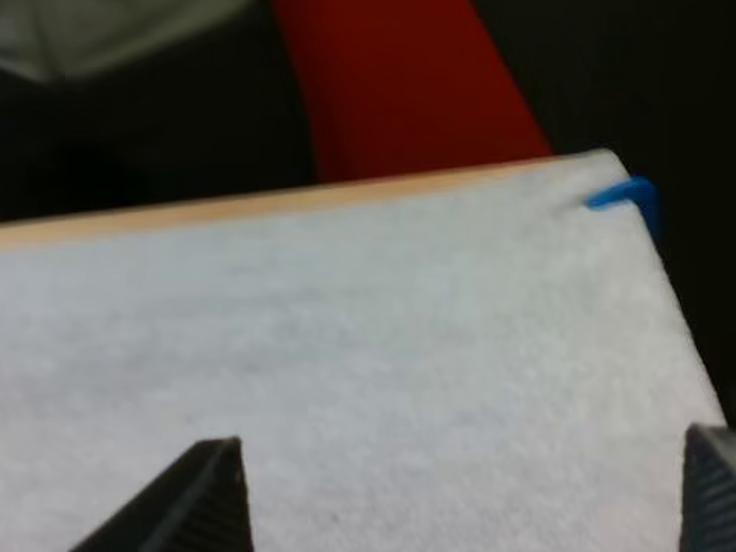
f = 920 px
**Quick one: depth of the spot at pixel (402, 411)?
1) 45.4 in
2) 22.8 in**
2

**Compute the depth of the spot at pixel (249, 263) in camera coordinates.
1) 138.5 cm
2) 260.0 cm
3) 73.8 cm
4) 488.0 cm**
3

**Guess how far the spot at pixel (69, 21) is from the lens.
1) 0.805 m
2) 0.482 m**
1

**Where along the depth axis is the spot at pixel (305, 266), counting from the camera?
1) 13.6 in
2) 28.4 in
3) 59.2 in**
2

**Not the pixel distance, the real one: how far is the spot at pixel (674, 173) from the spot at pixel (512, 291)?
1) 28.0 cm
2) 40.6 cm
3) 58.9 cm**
2

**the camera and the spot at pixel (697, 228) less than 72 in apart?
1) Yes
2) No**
1

